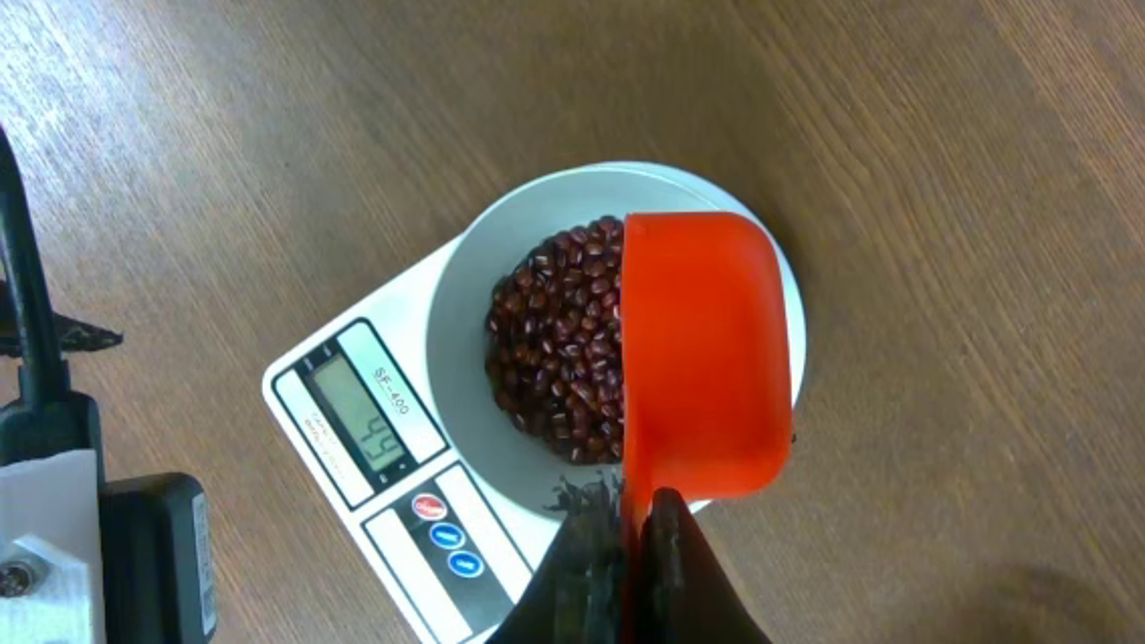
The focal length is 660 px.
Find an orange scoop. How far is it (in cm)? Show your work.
Position in the image: (701, 301)
Opposite edges: (625, 378), (789, 377)
Span in pixels = √((789 - 625)² + (378 - 377)²) = 164 px
Actual span ≈ 2.5 cm
Depth = focal length × actual span / span in pixels = 660 × 2.5 / 164 = 10.1 cm
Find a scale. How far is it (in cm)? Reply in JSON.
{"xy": [451, 542], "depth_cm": 28.2}
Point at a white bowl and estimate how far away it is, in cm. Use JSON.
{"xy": [616, 188], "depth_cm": 23.3}
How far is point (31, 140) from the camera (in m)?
0.305
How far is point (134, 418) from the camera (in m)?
0.302
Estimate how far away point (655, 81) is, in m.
0.306
